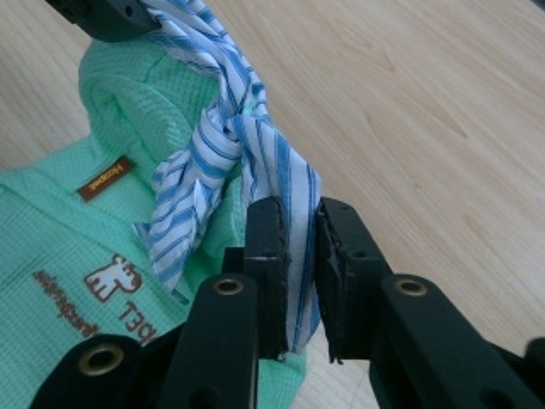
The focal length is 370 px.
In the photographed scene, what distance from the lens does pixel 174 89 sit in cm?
12.3

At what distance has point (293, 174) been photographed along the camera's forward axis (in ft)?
0.287

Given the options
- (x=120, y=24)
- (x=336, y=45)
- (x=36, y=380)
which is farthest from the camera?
(x=336, y=45)

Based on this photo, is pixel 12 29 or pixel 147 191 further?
pixel 12 29

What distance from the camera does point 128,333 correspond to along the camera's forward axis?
6.76 inches

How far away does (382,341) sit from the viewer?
70mm

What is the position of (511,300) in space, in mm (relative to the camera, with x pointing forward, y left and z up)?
(217, -140, -56)

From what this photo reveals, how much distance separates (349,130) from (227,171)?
0.159m

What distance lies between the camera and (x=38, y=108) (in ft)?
0.690

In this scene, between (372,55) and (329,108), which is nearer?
(329,108)

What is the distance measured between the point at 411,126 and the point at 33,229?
0.775ft

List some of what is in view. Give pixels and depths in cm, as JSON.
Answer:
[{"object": "pouch", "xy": [17, 247], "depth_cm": 17.7}, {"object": "ribbon", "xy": [234, 111], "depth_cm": 10.5}]

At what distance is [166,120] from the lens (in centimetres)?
12.7

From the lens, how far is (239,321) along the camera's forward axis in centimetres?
6.0

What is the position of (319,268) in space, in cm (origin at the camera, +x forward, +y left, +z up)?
(9.0, -1.1, -1.5)

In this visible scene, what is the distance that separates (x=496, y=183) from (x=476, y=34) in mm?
140

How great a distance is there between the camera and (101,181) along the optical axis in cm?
19.4
